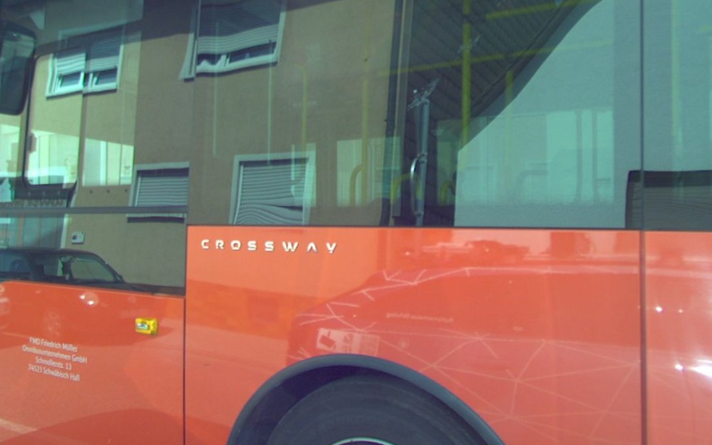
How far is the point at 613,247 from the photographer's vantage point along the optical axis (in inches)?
70.4

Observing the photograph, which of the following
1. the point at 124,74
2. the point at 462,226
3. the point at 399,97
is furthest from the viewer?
the point at 124,74

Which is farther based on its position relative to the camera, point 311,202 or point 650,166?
point 311,202

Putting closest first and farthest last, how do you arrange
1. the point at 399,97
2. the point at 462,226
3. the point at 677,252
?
1. the point at 677,252
2. the point at 462,226
3. the point at 399,97

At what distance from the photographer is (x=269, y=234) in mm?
2324

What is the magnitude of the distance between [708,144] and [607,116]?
0.24 m

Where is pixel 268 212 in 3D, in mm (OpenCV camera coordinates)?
(-314, -34, 2352)

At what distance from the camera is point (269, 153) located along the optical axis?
2.65 m

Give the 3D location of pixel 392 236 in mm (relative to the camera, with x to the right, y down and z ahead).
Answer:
(101, 41, 2034)

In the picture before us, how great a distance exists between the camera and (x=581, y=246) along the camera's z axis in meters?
1.80

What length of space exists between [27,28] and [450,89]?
2433 mm

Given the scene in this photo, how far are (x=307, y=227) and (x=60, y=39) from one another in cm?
218

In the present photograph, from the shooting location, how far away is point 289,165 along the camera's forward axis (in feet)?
7.21

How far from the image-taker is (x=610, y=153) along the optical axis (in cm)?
190

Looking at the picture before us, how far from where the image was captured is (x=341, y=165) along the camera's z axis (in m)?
2.24

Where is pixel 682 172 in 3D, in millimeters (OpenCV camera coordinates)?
(749, -117, 1713)

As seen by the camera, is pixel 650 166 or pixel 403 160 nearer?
pixel 650 166

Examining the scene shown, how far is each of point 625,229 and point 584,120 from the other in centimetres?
31

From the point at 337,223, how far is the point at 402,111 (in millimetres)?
405

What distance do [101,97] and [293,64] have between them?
1548mm

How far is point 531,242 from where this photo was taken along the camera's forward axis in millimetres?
1844

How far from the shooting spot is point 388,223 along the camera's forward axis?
6.93ft

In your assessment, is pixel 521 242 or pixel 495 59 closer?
pixel 521 242
